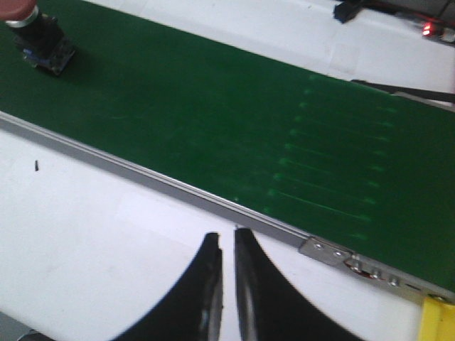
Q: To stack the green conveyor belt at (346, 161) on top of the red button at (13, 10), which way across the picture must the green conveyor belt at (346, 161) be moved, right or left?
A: Left.
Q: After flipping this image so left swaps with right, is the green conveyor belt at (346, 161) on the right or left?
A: Left.
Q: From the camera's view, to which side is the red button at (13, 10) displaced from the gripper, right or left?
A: Left.
